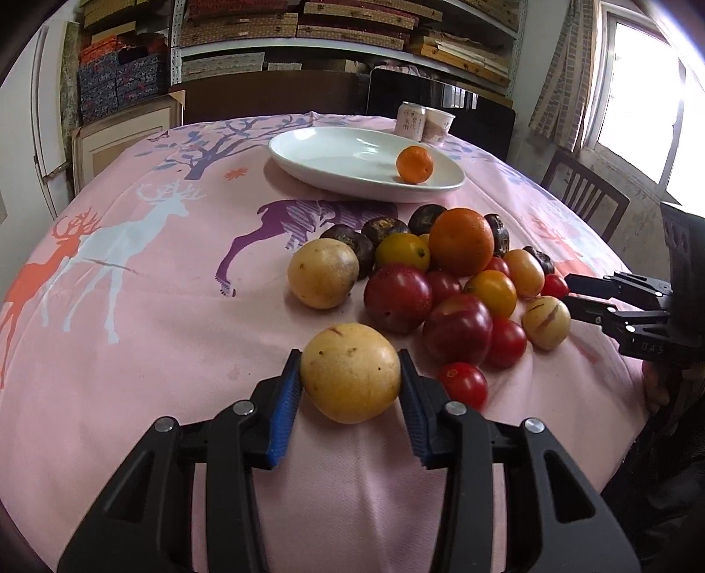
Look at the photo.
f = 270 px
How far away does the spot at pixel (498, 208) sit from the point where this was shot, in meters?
0.319
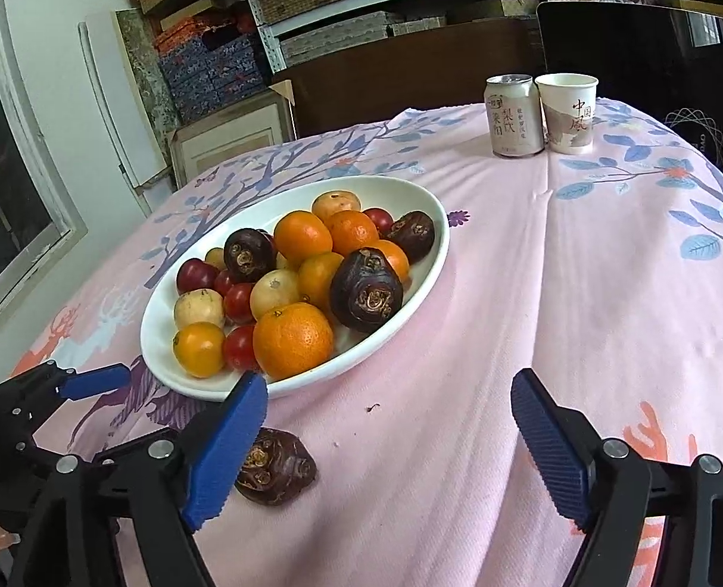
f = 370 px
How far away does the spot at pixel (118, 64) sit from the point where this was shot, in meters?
1.074
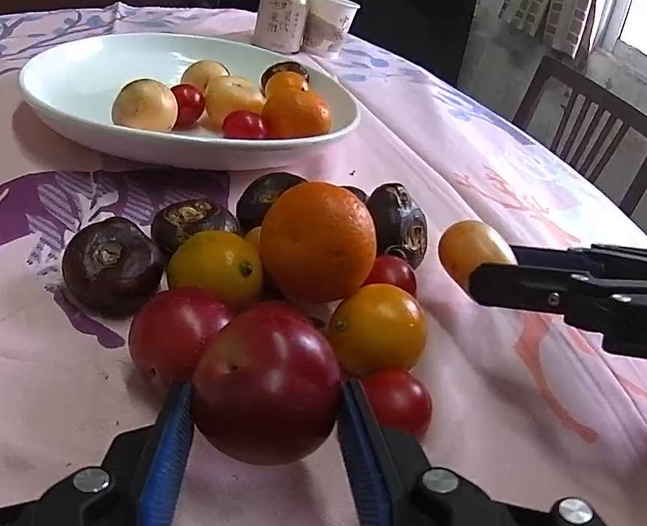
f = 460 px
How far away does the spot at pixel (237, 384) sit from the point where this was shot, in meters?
0.104
